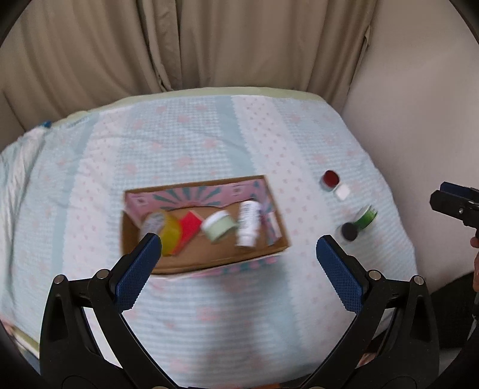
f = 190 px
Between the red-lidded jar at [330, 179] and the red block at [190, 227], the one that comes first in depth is the red block.
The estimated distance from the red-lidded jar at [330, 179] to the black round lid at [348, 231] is 17 cm.
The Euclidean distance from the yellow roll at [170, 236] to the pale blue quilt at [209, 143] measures 34 cm.
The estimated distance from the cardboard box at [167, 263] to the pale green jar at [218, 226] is 15 cm.
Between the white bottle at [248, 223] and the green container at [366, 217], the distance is 33 cm.
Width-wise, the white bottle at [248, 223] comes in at 5 cm.
